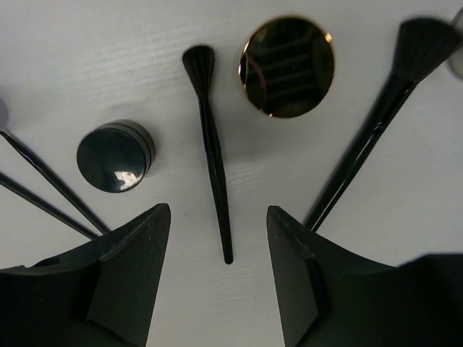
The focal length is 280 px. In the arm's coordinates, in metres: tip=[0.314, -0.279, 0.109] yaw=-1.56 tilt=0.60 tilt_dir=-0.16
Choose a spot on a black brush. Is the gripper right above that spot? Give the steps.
Black brush: at (427, 40)
Where the gripper would land: (210, 170)
Error right in the image: about 0.154 m
Error up in the image: about 0.095 m
Image right, in the arm's axes = (cos(yaw), sin(yaw)) = (cos(-1.56), sin(-1.56)) = (0.011, -1.000)
Image up, in the arm's axes = (-sin(yaw), cos(yaw)) = (1.000, 0.011)
Move = error right * image right + error up * image up = 0.154 * (0.011, -1.000) + 0.095 * (1.000, 0.011) = (0.097, -0.153) m
Goal = tip + move = (0.314, -0.279) + (0.097, -0.153) = (0.411, -0.432) m
Distance to move = sqrt(0.097^2 + (-0.153)^2) = 0.181 m
Lined up (within 0.02 m)? 0.181 >= 0.02, so no
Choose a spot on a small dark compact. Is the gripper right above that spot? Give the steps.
Small dark compact: at (116, 155)
Where the gripper would land: (210, 170)
Error right in the image: about -0.064 m
Error up in the image: about 0.019 m
Image right, in the arm's axes = (cos(yaw), sin(yaw)) = (cos(-1.56), sin(-1.56)) = (0.011, -1.000)
Image up, in the arm's axes = (-sin(yaw), cos(yaw)) = (1.000, 0.011)
Move = error right * image right + error up * image up = -0.064 * (0.011, -1.000) + 0.019 * (1.000, 0.011) = (0.018, 0.064) m
Goal = tip + move = (0.314, -0.279) + (0.018, 0.064) = (0.332, -0.215) m
Distance to move = sqrt(0.018^2 + 0.064^2) = 0.066 m
Lined up (within 0.02 m)? 0.066 >= 0.02, so no
